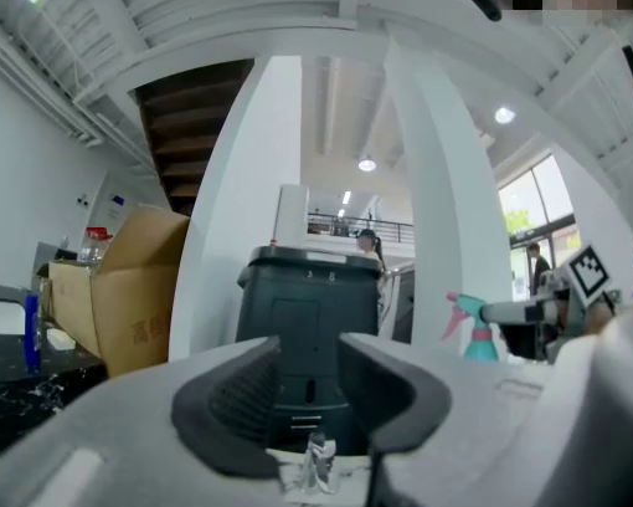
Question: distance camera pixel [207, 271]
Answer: Around 0.643 m.

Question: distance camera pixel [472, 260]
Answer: Around 0.413 m.

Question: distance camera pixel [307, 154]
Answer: Around 5.727 m.

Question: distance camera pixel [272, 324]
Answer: Around 0.591 m.

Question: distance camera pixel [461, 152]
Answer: Around 0.477 m.

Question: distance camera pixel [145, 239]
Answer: Around 0.468 m.

